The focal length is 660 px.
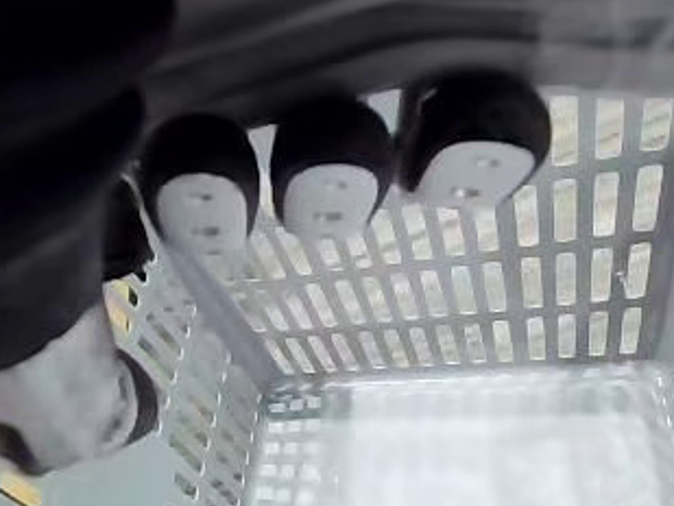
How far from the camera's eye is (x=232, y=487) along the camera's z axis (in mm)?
355

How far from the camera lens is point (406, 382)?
0.384 meters

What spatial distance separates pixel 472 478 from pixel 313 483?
0.081 meters

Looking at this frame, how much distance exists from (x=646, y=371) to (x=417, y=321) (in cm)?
10.8

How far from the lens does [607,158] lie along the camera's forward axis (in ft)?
0.890

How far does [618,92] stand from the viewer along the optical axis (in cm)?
9.3

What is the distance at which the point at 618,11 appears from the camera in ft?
0.269

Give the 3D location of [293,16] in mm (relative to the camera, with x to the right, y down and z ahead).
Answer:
(-5, -28, 79)

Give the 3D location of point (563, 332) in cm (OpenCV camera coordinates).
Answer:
(10.7, 3.9, 35.0)

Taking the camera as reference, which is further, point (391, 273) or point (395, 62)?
point (391, 273)

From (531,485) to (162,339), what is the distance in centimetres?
19.0

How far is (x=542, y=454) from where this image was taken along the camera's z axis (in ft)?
1.139

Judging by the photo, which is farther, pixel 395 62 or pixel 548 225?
pixel 548 225

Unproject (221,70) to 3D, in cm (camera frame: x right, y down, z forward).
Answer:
(-1.5, -2.4, 8.4)

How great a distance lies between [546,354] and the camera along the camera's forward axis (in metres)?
0.362

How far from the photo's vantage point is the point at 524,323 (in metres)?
0.349

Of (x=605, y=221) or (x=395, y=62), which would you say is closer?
(x=395, y=62)

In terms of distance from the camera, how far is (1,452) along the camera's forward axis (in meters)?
0.083

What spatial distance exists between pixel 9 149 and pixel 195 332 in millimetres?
294

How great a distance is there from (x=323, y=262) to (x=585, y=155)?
0.392 ft
